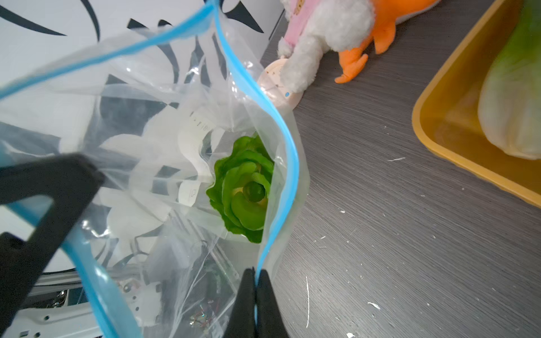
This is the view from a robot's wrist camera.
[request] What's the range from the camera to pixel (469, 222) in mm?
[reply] Looks like 242 millimeters.
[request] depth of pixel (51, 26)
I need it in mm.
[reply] Estimated at 335 millimeters.
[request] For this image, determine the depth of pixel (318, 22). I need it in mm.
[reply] Approximately 328 millimeters.
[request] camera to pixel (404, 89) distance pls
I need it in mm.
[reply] Pixel (404, 89) sits about 310 millimeters away.
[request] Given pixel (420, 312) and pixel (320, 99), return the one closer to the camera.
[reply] The closer one is pixel (420, 312).
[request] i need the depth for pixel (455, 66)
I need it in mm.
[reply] Estimated at 229 millimeters.
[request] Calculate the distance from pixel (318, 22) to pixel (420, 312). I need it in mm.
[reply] It's about 438 millimeters.
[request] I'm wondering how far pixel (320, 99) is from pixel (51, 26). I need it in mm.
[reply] roughly 510 millimeters
